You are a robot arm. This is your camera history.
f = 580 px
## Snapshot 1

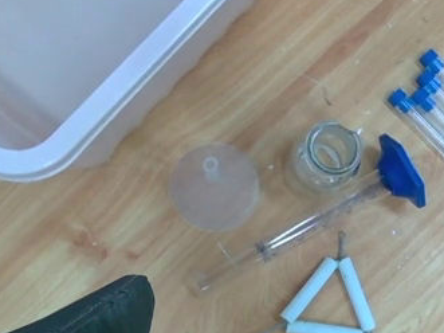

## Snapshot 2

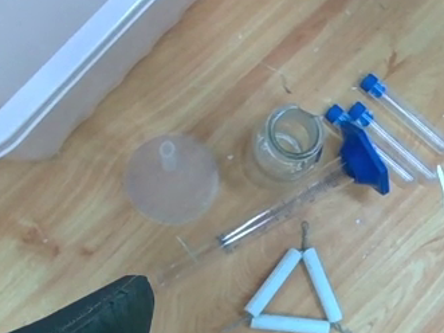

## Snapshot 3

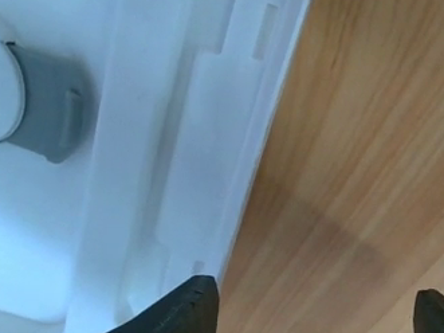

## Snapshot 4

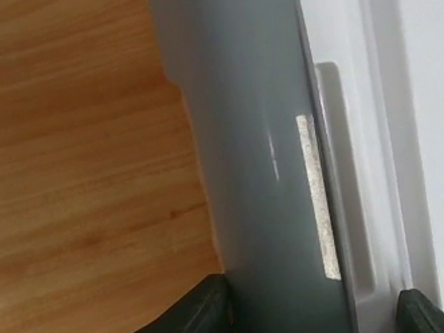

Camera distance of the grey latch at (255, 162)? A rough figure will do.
5in
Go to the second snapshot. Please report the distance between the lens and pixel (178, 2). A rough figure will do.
15in
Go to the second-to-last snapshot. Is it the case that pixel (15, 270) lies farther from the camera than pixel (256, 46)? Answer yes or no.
yes
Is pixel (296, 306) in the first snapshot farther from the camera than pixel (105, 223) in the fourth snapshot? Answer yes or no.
yes
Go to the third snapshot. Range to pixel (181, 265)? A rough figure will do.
7in
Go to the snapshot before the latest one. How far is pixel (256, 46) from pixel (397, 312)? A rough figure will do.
3in
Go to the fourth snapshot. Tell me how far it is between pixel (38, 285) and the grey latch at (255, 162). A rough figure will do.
7in
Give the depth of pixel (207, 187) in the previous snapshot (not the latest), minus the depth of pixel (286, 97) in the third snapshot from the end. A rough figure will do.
-11in
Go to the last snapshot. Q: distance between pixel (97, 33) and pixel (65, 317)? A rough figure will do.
5in
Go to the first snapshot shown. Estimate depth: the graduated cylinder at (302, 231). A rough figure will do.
16in
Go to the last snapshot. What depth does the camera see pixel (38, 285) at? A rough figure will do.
10in
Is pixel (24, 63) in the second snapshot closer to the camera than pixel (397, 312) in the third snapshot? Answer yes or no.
no
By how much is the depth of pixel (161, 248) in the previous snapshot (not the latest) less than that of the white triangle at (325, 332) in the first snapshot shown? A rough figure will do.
9in
